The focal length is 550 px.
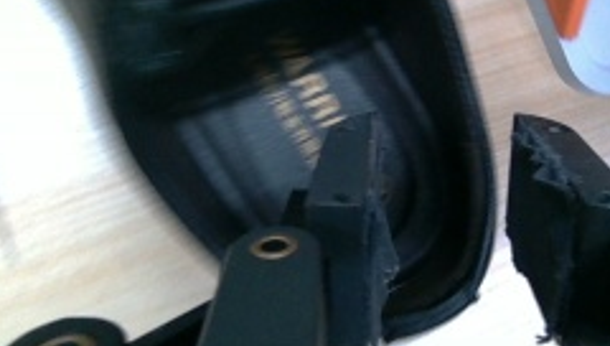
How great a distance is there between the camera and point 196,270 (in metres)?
0.223

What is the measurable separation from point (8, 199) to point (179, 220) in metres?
0.064

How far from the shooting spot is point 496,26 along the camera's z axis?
0.688ft

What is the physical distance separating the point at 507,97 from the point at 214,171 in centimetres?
11.7

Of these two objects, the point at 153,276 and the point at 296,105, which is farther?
the point at 153,276

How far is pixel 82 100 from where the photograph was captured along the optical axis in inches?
8.44

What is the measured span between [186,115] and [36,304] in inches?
3.67

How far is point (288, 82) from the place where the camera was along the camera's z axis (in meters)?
0.197

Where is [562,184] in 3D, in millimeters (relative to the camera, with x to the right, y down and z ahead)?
(40, 2, 82)

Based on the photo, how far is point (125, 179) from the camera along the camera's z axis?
218mm

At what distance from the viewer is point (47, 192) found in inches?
8.63

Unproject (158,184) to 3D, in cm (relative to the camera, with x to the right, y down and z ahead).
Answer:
(-5.0, 0.4, 20.4)

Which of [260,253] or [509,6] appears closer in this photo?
[260,253]

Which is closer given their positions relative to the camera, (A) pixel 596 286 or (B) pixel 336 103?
(A) pixel 596 286

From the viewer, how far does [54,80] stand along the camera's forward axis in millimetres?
213

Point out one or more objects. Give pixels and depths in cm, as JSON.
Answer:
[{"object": "shoe", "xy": [273, 62], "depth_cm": 19.5}]

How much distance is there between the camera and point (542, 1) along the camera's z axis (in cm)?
20.0

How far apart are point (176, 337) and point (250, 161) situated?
0.131m
